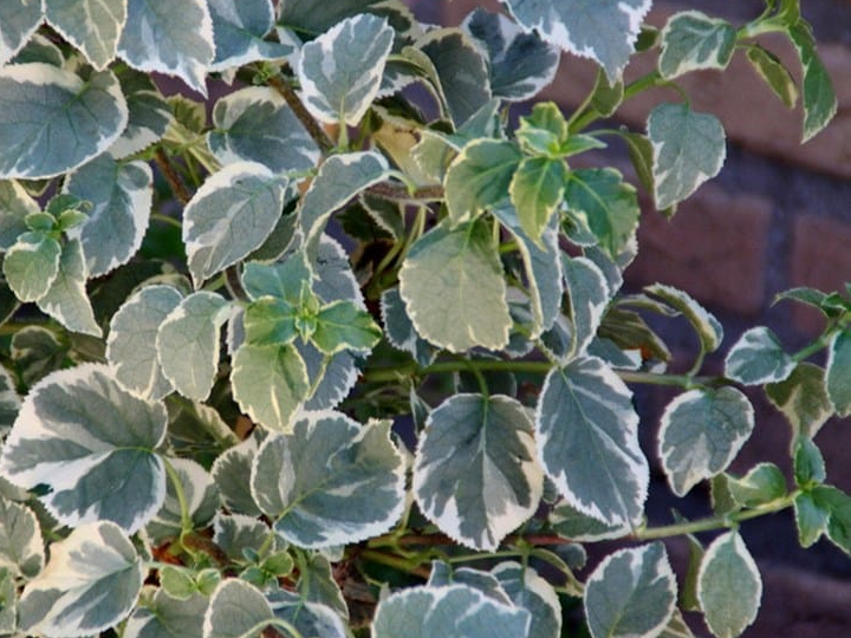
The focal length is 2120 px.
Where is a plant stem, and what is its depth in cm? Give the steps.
Location: (713, 521)
Edges: (632, 539), (796, 499)
Size in pixels = √((796 - 632)² + (539 - 499)²) = 169 px
Actual size ≈ 5.3 cm
Distance = focal length × actual size / size in pixels = 2120 × 5.3 / 169 = 66.5 cm
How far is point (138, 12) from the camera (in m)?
0.612
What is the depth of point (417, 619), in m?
0.584
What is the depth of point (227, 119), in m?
0.657
